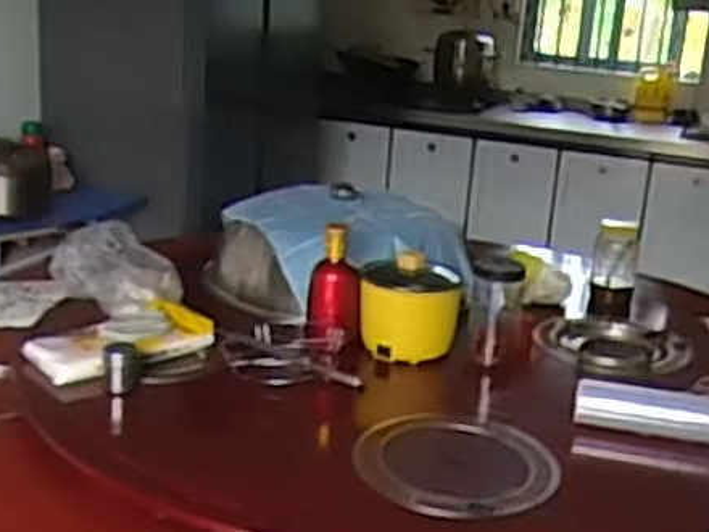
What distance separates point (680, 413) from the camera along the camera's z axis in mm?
1361

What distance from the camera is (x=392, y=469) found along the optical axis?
127.9 cm

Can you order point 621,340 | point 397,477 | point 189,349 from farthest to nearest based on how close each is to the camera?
1. point 621,340
2. point 189,349
3. point 397,477

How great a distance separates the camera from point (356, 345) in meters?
1.580

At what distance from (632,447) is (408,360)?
36.6cm

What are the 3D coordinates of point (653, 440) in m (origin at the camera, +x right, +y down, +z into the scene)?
(0.395, 0.232, 1.345)

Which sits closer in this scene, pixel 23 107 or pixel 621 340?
pixel 621 340

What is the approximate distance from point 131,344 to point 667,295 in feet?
4.402

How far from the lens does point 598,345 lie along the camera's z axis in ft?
5.593

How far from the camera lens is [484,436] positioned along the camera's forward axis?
1.307 metres

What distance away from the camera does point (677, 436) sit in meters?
1.347

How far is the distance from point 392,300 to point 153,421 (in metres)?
0.402

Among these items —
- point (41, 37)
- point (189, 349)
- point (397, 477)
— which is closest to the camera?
point (397, 477)

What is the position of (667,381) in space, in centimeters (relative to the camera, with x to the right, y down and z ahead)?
(47.0, 17.3, 152.4)

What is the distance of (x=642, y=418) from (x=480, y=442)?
23.1cm

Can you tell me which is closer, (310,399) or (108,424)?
(108,424)

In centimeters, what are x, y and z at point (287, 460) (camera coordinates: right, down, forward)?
(-10.5, 30.6, 157.4)

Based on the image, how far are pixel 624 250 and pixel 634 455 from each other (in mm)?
555

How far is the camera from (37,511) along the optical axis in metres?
1.120

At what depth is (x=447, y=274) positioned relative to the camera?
163.9cm

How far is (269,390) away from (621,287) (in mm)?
700

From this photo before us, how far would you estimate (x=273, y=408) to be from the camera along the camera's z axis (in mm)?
1566

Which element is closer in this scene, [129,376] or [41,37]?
[129,376]
